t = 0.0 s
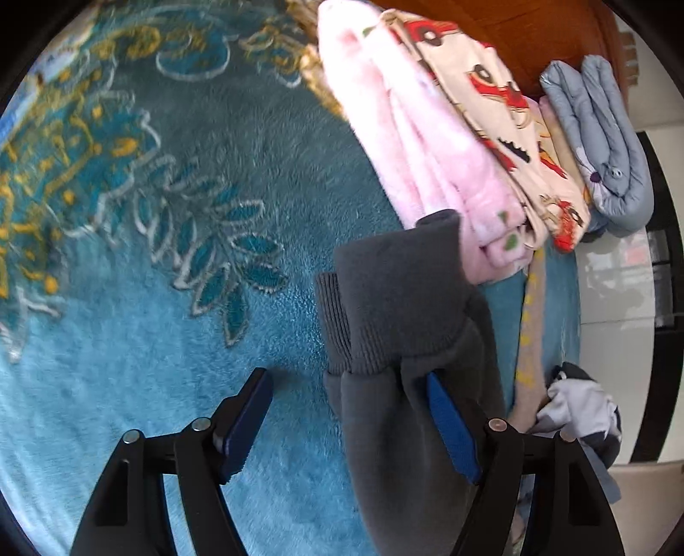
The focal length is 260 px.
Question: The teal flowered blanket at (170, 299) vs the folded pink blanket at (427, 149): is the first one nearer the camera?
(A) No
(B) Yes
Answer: B

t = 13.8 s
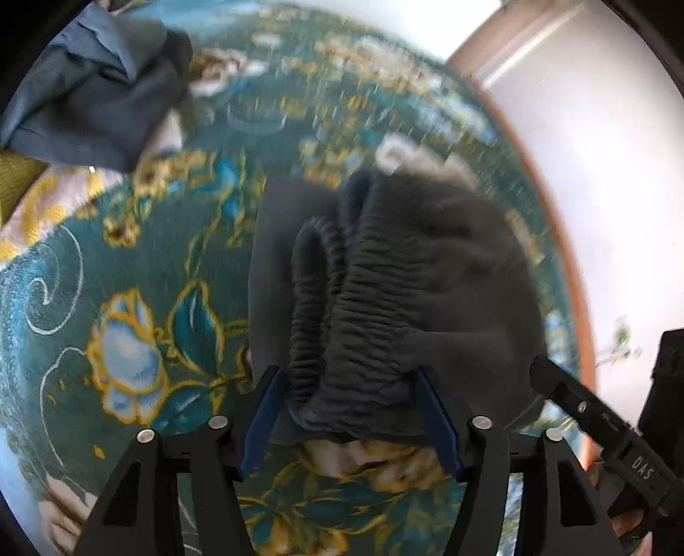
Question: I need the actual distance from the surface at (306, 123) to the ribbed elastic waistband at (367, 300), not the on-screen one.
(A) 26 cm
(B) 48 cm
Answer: A

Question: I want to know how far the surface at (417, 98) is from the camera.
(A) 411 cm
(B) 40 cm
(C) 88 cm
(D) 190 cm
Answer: B

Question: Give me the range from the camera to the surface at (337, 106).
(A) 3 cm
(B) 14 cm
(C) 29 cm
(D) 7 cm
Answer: C

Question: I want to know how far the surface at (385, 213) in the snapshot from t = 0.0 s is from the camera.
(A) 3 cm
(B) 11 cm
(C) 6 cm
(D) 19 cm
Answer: D

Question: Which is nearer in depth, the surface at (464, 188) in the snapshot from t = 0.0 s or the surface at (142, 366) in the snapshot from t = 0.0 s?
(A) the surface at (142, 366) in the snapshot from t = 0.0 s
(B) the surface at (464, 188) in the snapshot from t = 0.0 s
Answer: A

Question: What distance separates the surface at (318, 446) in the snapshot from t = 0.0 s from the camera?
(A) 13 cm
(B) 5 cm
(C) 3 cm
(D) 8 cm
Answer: A

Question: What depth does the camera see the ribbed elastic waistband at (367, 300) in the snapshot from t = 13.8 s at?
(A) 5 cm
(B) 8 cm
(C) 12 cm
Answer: C

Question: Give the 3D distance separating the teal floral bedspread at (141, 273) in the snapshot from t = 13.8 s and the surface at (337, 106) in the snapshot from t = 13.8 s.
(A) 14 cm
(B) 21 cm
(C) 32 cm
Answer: C

